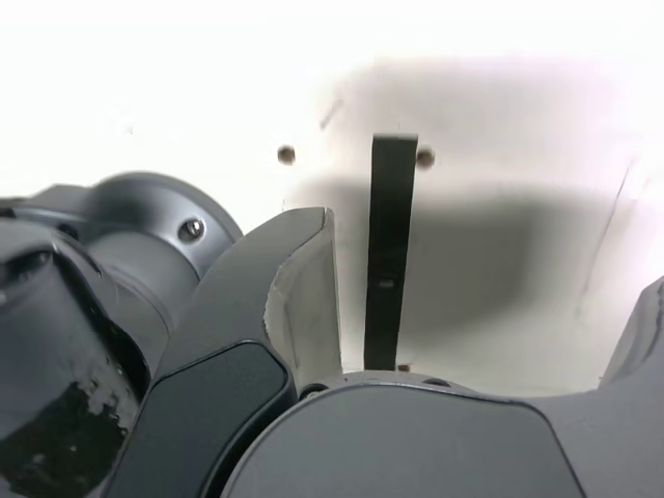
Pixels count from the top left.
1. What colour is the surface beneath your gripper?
White
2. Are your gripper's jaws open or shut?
Your gripper's jaws are open.
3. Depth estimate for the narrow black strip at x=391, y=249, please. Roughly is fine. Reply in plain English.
Roughly 0.21 metres.
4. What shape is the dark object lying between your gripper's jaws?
It is a long, thin, straight bar.
